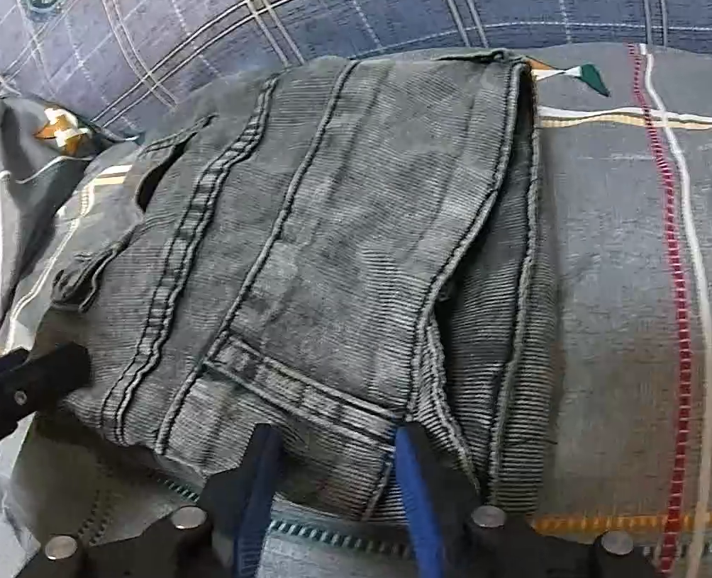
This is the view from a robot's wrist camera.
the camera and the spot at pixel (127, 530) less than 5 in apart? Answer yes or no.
No
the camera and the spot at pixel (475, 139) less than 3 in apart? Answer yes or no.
No
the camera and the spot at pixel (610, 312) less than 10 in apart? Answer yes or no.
Yes
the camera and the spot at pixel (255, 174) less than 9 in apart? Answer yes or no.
Yes
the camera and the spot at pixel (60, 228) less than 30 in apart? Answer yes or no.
Yes
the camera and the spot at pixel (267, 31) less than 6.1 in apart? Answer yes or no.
No
